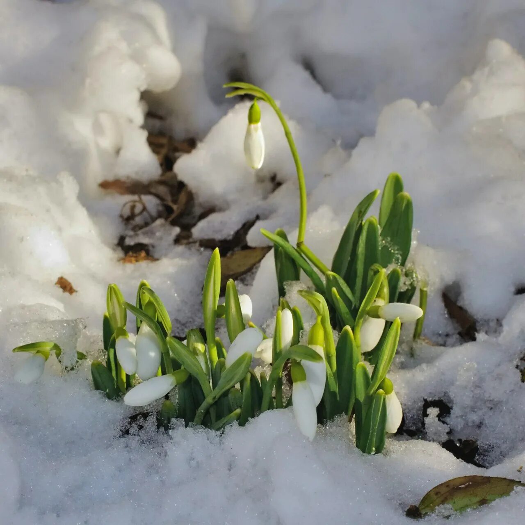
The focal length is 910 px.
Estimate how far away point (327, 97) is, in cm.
46.9
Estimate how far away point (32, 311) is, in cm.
33.2
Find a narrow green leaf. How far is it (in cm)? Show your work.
Pixel: (211, 302)
Edge pixels: (211, 365), (215, 247)
Size in the image = sqrt((215 - 211)^2 + (365 - 247)^2) = 118 px
Actual size: about 3.7 cm
Depth = focal length * actual size / size in the image = 910 * 3.7 / 118 = 28.5 cm
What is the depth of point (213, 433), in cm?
28.8
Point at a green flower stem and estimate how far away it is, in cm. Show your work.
Pixel: (291, 143)
Edge pixels: (253, 85), (327, 269)
Size in the image = sqrt((327 - 253)^2 + (269 - 85)^2) = 198 px
Actual size: about 7.1 cm
Depth = focal length * actual size / size in the image = 910 * 7.1 / 198 = 32.6 cm
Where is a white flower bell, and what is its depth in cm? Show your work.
Pixel: (303, 402)
Edge pixels: (296, 363), (311, 440)
Size in the image = sqrt((311 - 296)^2 + (440 - 363)^2) = 78 px
Actual size: about 2.3 cm
Depth = focal length * actual size / size in the image = 910 * 2.3 / 78 = 26.8 cm
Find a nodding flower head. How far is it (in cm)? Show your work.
Pixel: (254, 138)
Edge pixels: (254, 101), (254, 169)
Size in the image = 169 - 101 = 68 px
Actual size: about 2.4 cm
Depth = focal length * actual size / size in the image = 910 * 2.4 / 68 = 32.1 cm
